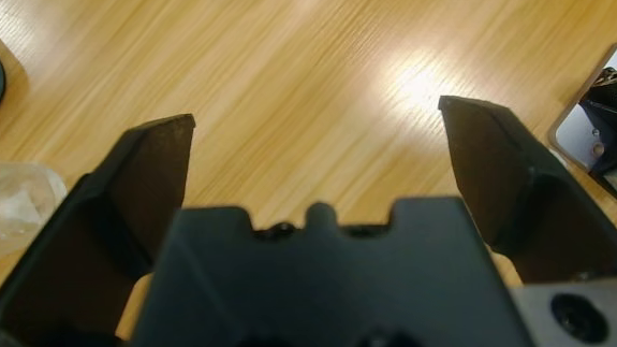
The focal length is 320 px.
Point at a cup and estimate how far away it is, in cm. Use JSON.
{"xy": [9, 205], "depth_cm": 20.5}
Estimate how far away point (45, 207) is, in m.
0.237
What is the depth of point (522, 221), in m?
0.080
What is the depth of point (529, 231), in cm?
7.9
